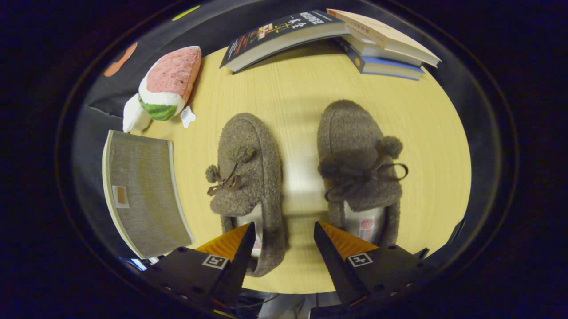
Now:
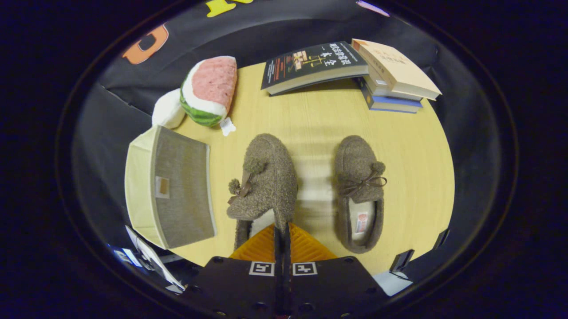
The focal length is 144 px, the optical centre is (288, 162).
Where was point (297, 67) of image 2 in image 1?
[260, 37]
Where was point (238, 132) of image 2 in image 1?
[198, 120]
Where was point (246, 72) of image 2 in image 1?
[211, 58]
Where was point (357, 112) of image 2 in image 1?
[346, 77]
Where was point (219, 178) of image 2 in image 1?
[184, 178]
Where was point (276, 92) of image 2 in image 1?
[239, 68]
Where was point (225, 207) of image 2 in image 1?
[192, 213]
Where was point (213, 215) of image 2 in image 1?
[185, 220]
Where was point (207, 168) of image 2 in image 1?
[171, 169]
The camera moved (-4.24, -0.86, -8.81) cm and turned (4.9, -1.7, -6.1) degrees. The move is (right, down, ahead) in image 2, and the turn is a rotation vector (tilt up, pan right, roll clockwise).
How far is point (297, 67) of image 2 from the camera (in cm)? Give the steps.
Match in image 1: (260, 37)
Lens distortion: too large to triangulate
Estimated depth ≈ 27.9 cm
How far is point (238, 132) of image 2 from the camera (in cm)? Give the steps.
Match in image 1: (198, 120)
Lens distortion: too large to triangulate
Estimated depth ≈ 34.3 cm
